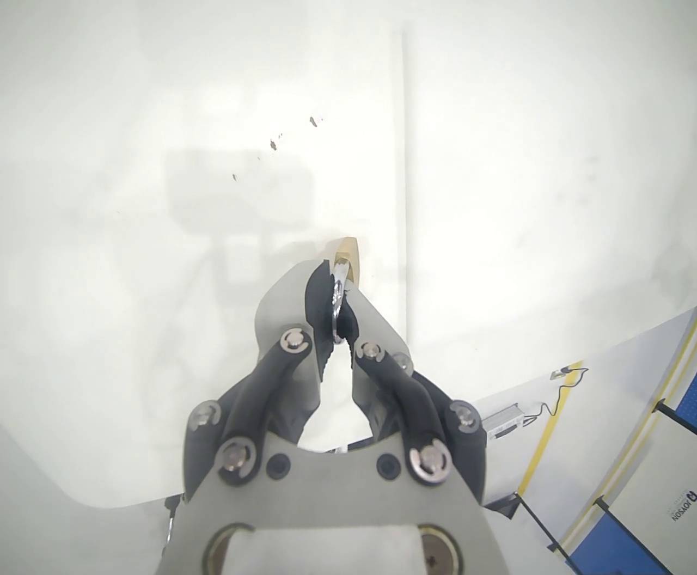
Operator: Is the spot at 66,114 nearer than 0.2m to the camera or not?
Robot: Yep
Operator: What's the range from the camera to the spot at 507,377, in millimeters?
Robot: 265mm
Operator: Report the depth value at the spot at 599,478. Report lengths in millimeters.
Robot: 2510mm
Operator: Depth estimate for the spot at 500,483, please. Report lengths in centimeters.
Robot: 177.3cm
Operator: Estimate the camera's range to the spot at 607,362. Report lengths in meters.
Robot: 1.600m
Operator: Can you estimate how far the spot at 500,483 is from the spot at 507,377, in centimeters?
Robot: 223.1cm
